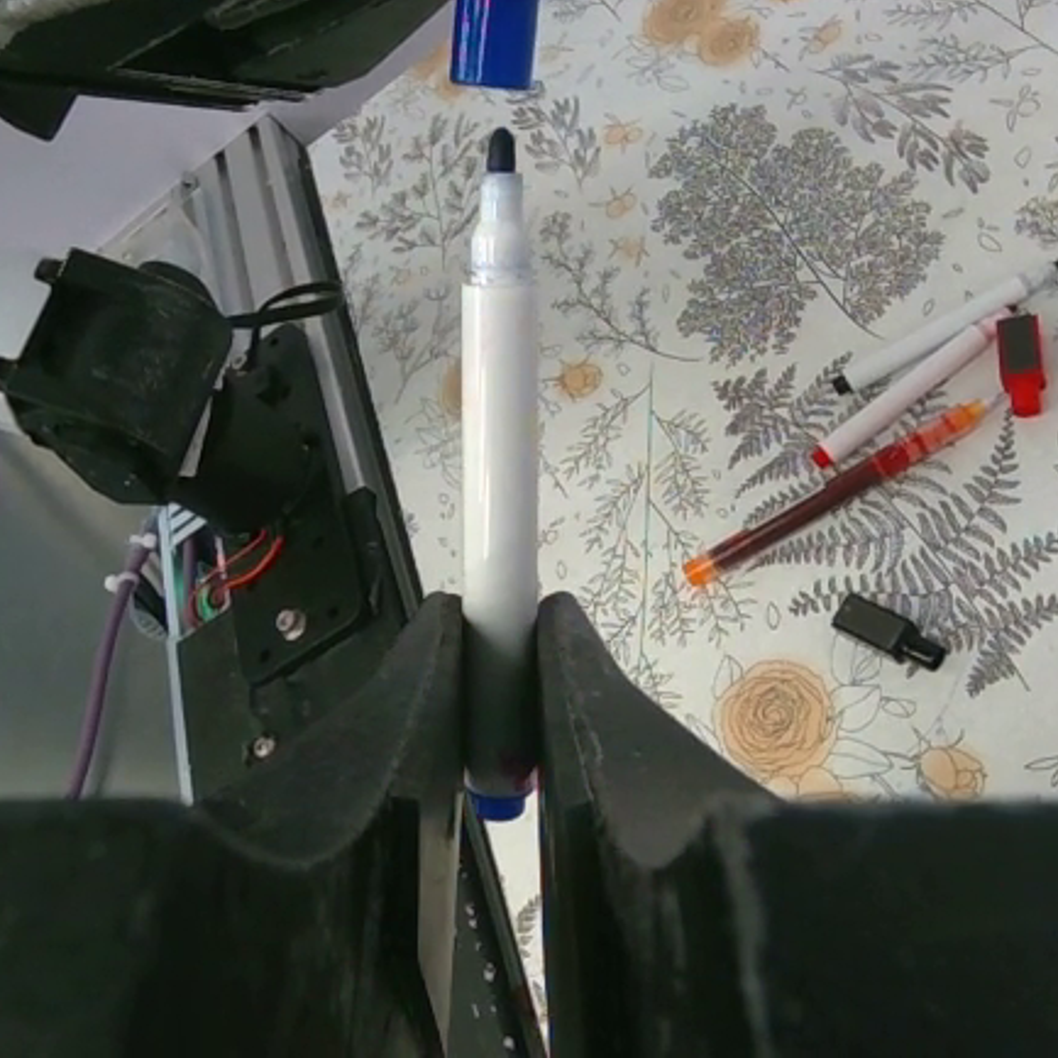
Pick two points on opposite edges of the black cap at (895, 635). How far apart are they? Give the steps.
Actual size ~ 3.5 cm
Opposite edges: (838, 608), (944, 659)
Apparent size = sqrt((944 - 838)**2 + (659 - 608)**2) = 118 px
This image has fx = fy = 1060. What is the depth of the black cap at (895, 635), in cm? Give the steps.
Distance from the camera = focal length * actual size / apparent size = 1060 * 3.5 / 118 = 31.4 cm
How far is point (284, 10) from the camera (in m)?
0.140
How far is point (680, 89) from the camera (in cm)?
50.6
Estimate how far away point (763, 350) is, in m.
0.415
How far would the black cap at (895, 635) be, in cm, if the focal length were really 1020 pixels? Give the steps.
Distance from the camera = focal length * actual size / apparent size = 1020 * 3.5 / 118 = 30.3 cm
